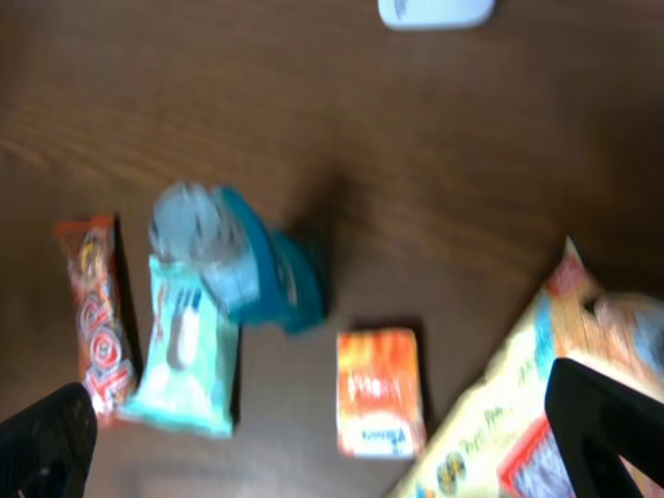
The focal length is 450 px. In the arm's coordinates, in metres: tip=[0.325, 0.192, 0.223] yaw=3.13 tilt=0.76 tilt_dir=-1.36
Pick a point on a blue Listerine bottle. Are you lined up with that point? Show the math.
Blue Listerine bottle: pixel (209, 234)
Spot straight below the gripper: (374, 396)
Error right in the picture ≈ -0.053 m
Error up in the picture ≈ 0.063 m
Picture right, in the arm's axes = (cos(yaw), sin(yaw)) = (cos(3.13), sin(3.13)) = (-1.000, 0.012)
Picture up, in the arm's axes = (-sin(yaw), cos(yaw)) = (-0.012, -1.000)
Move = error right * picture right + error up * picture up = -0.053 * (-1.000, 0.012) + 0.063 * (-0.012, -1.000) = (0.052, -0.064) m
New position = tip + move = (0.325, 0.192) + (0.052, -0.064) = (0.377, 0.128) m
Distance to move = sqrt(0.052^2 + (-0.064)^2) = 0.082 m
Lined up (within 0.02 m)? 0.082 >= 0.02, so no
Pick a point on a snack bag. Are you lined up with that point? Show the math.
Snack bag: pixel (382, 433)
Spot straight below the gripper: (374, 396)
Error right in the picture ≈ 0.004 m
Error up in the picture ≈ -0.022 m
Picture right, in the arm's axes = (cos(yaw), sin(yaw)) = (cos(3.13), sin(3.13)) = (-1.000, 0.012)
Picture up, in the arm's axes = (-sin(yaw), cos(yaw)) = (-0.012, -1.000)
Move = error right * picture right + error up * picture up = 0.004 * (-1.000, 0.012) + (-0.022) * (-0.012, -1.000) = (-0.004, 0.022) m
New position = tip + move = (0.325, 0.192) + (-0.004, 0.022) = (0.321, 0.214) m
Distance to move = sqrt((-0.004)^2 + 0.022^2) = 0.022 m
Lined up (within 0.02 m)? 0.022 >= 0.02, so no
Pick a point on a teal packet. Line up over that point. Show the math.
Teal packet: pixel (179, 401)
Spot straight below the gripper: (374, 396)
Error right in the picture ≈ -0.134 m
Error up in the picture ≈ -0.006 m
Picture right, in the arm's axes = (cos(yaw), sin(yaw)) = (cos(3.13), sin(3.13)) = (-1.000, 0.012)
Picture up, in the arm's axes = (-sin(yaw), cos(yaw)) = (-0.012, -1.000)
Move = error right * picture right + error up * picture up = -0.134 * (-1.000, 0.012) + (-0.006) * (-0.012, -1.000) = (0.134, 0.004) m
New position = tip + move = (0.325, 0.192) + (0.134, 0.004) = (0.459, 0.196) m
Distance to move = sqrt(0.134^2 + 0.004^2) = 0.134 m
Lined up before the move (within 0.02 m)? 0.134 >= 0.02, so no
